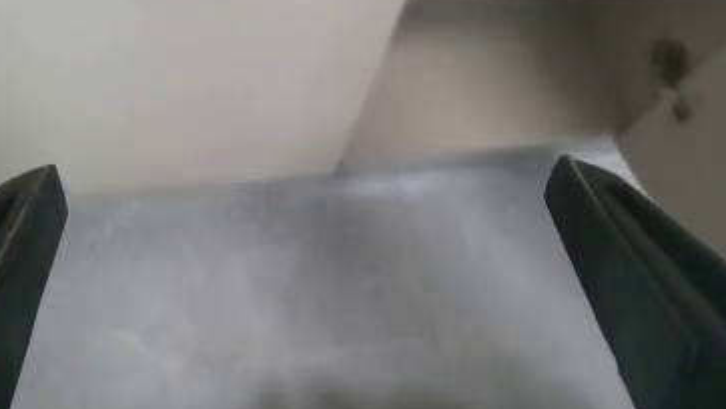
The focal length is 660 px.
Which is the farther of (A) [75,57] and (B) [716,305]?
(A) [75,57]

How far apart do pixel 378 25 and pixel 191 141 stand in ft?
0.707

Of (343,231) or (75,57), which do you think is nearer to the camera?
(75,57)

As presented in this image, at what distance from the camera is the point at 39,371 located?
68.6 cm

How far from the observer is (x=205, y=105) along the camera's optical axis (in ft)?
1.852

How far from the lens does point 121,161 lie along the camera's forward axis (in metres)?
0.618

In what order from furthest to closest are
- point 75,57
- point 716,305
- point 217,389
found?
1. point 217,389
2. point 75,57
3. point 716,305

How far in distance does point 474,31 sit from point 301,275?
1.237ft

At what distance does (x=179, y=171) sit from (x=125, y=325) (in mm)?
208

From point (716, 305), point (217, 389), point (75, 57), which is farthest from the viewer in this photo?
point (217, 389)

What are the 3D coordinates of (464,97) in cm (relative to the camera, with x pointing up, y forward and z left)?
(12.9, 81.9, -11.8)

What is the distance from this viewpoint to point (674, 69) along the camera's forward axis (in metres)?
0.766

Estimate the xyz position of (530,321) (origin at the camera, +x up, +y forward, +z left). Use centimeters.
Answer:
(-15.0, 87.2, -20.8)

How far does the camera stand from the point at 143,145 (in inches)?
23.58

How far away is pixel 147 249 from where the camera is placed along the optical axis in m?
0.777

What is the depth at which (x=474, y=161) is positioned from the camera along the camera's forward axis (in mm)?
933

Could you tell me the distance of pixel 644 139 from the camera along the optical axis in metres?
0.817

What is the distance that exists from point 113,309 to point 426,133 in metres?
0.424

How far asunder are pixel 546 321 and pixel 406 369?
20.1cm

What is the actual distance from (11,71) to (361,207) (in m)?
0.505

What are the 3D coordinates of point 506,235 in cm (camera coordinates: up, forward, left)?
(-4.2, 91.3, -18.6)

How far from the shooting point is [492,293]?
34.36 inches

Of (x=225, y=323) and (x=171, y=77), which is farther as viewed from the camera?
(x=225, y=323)
